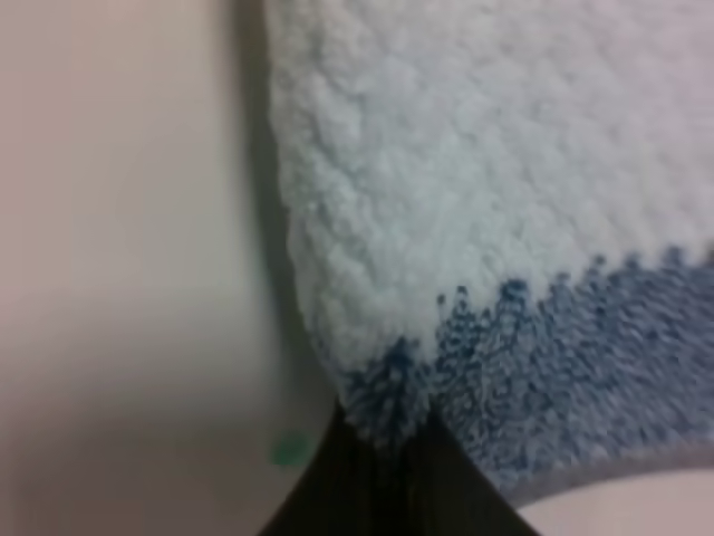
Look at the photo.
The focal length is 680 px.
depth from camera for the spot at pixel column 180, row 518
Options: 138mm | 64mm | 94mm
138mm
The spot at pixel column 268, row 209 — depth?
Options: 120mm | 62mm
120mm
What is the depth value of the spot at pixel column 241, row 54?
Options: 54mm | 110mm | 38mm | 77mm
110mm
